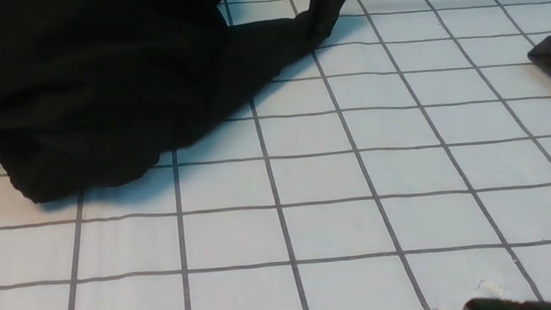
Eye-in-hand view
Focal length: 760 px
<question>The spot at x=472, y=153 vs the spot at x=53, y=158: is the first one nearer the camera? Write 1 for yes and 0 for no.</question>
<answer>0</answer>
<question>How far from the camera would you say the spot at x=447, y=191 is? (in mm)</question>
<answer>about 365 mm</answer>
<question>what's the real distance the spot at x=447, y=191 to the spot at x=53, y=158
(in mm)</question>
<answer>about 184 mm</answer>
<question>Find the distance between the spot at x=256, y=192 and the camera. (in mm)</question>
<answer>about 362 mm</answer>
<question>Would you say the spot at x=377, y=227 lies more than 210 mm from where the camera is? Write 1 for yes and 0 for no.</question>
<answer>1</answer>
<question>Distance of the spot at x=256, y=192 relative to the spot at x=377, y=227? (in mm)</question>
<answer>about 60 mm</answer>
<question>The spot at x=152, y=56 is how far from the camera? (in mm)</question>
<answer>about 364 mm</answer>
